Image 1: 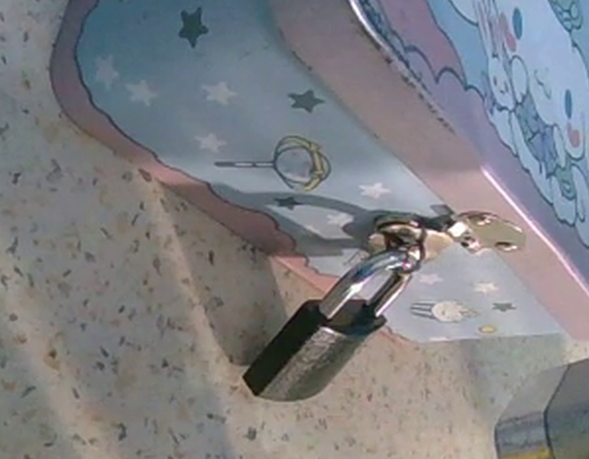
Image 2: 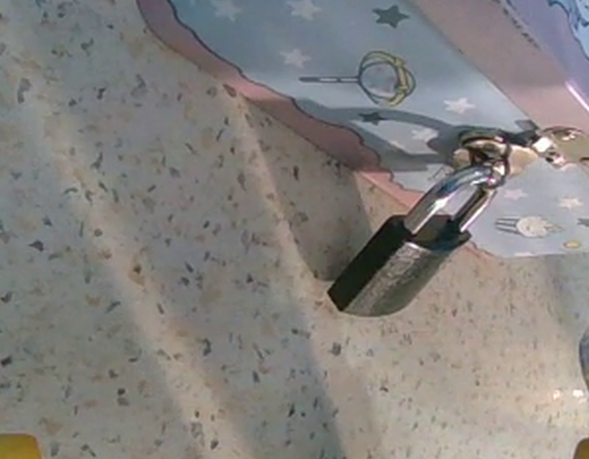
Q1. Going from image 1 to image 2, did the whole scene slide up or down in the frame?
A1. up

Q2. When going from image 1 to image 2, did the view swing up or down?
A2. down

